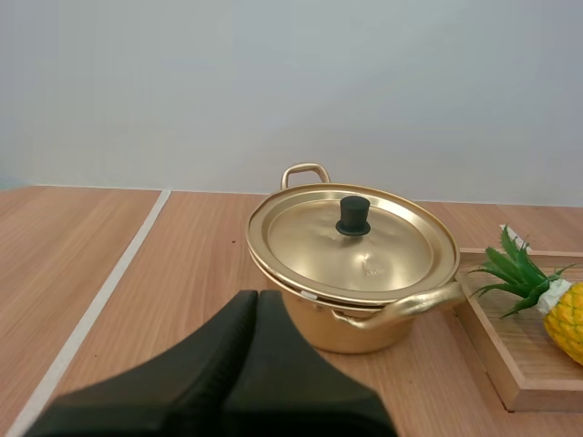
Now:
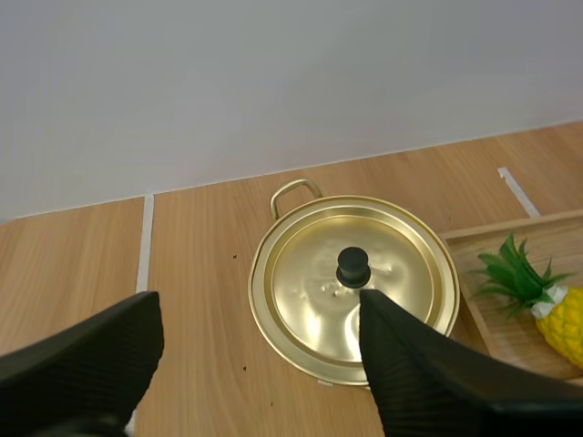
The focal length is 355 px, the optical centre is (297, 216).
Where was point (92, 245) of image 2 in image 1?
[99, 212]
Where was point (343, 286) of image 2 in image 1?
[341, 234]
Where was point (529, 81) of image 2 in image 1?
[523, 142]
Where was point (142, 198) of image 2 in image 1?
[159, 191]
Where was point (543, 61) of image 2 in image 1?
[533, 124]
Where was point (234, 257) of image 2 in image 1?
[233, 242]
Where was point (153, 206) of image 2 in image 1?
[168, 197]
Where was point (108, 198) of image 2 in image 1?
[129, 185]
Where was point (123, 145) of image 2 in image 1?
[162, 130]
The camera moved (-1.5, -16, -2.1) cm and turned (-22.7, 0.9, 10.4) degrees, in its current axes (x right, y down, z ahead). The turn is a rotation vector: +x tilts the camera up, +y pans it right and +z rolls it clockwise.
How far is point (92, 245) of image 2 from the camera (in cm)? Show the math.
In image 1: (99, 212)
Lens distortion: small
Without the rotation = (99, 212) rotated by (22.7, -0.9, -10.4) degrees = (67, 104)
Shift in y = 104 - 245 = -141 px
Pixels from centre = 104 - 216 = -112 px
Depth = (focal length * move down - pixels from centre * move ahead) / shift = (355 * (-16) - (-112) * (-2.1)) / (-141) = (-5680 - 235.2) / (-141) = -5915.2 / (-141) = 42.0 cm
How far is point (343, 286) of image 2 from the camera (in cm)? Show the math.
In image 1: (341, 234)
Lens distortion: small
Without the rotation = (341, 234) rotated by (22.7, -0.9, -10.4) degrees = (327, 81)
Shift in y = 81 - 286 = -205 px
Pixels from centre = 81 - 216 = -135 px
Depth = (focal length * move down - pixels from centre * move ahead) / shift = (355 * (-16) - (-135) * (-2.1)) / (-205) = (-5680 - 283.5) / (-205) = -5963.5 / (-205) = 29.1 cm
